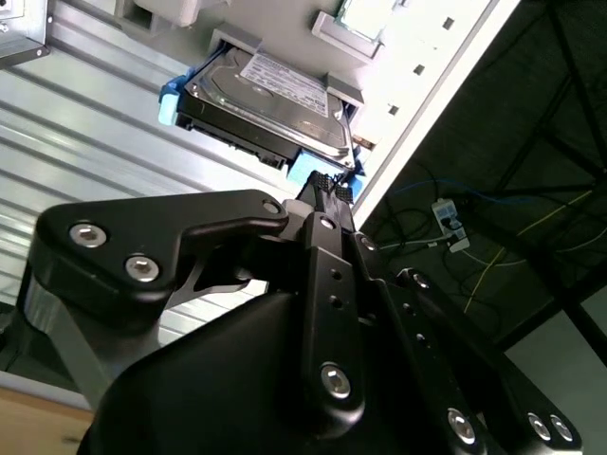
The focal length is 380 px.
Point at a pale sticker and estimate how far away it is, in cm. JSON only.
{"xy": [304, 90], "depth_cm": 26.6}
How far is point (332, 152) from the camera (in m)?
0.21
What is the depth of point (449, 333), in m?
0.10
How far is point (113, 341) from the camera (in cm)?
6.8
